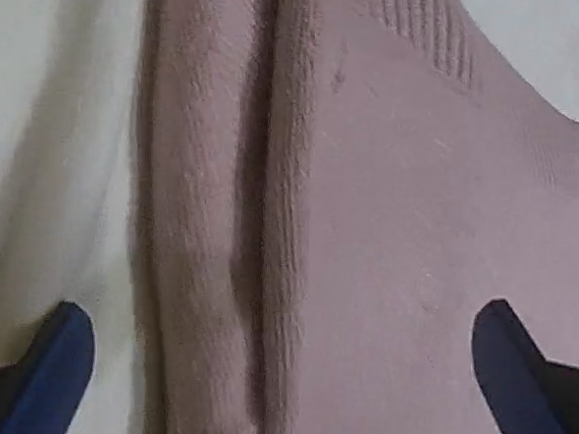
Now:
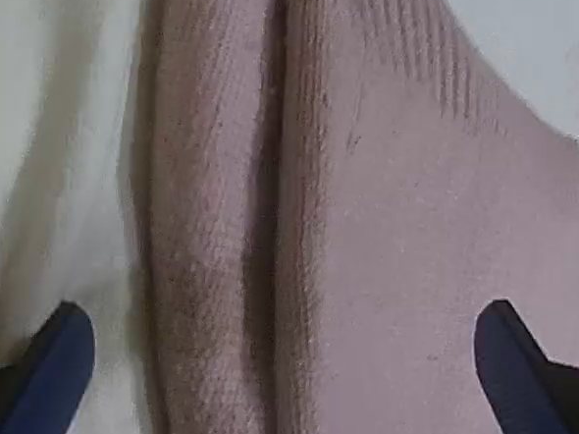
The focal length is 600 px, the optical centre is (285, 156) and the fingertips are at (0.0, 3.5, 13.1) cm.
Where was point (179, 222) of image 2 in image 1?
[175, 134]
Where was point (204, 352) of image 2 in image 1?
[196, 259]
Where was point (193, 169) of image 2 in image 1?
[189, 87]
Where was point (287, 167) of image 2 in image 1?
[277, 92]
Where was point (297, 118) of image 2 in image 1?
[287, 51]
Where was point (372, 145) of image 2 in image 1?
[359, 82]
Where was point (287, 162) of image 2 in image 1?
[277, 88]
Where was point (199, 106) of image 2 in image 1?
[196, 32]
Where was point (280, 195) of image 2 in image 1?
[269, 116]
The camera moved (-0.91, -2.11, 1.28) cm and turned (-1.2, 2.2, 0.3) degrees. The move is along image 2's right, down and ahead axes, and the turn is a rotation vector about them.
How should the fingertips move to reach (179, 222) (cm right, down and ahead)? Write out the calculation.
In image 1: (175, 134)
Lens distortion: small
Without the rotation = (175, 134) rotated by (1.2, -2.2, -0.3) degrees = (151, 122)
Disparity in y = 122 − 222 = -100 px
Pixels from centre = 122 − 156 = -34 px
Depth = (focal length × move down − pixels from centre × move ahead) / disparity = (600 × (-2.11) − (-34) × 1.28) / (-100) = (-1266 − (-43.52)) / (-100) = -1222.48 / (-100) = 12.2 cm
Right of the camera = (x − centre x) × depth / focal length = (179 − 285) × 12.2 / 600 = -2.2 cm
Down from the camera = (y − centre y) × depth / focal length = (222 − 156) × 12.2 / 600 = 1.3 cm
From the fingertips = (right, down, depth) − fingertips = (-2.2, 1.3, 12.2) − (0.0, 3.5, 13.1) = (-2.2, -2.2, -0.9) cm
If I closed now, would that point be between the fingertips? no
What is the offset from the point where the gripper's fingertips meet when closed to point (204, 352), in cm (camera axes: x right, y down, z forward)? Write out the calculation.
In image 1: (196, 259)
Lens distortion: small
Without the rotation = (196, 259) rotated by (1.2, -2.2, -0.3) degrees = (173, 247)
Disparity in y = 247 − 352 = -105 px
Pixels from centre = 247 − 156 = 91 px
Depth = (focal length × move down − pixels from centre × move ahead) / disparity = (600 × (-2.11) − 91 × 1.28) / (-105) = (-1266 − 116.48) / (-105) = -1382.48 / (-105) = 13.2 cm
Right of the camera ≈ -1.9 cm
Down from the camera ≈ 4.5 cm
From the fingertips = (right, down, depth) − fingertips = (-1.9, 4.5, 13.2) − (0.0, 3.5, 13.1) = (-1.9, 1.0, 0.1) cm
If I closed now, would that point be between the fingertips? maybe
